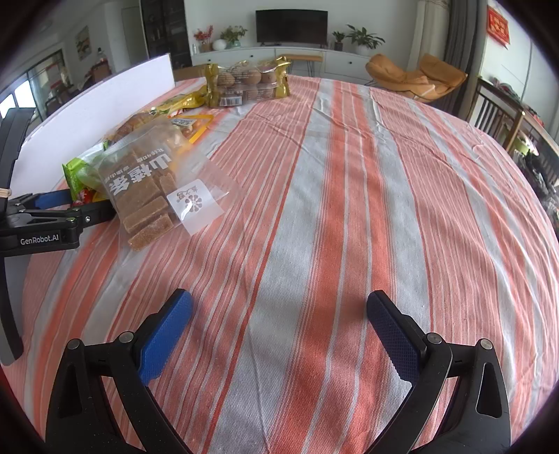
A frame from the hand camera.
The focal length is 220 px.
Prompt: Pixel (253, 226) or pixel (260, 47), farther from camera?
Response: pixel (260, 47)

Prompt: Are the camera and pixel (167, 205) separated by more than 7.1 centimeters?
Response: yes

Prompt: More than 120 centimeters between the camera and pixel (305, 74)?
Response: yes

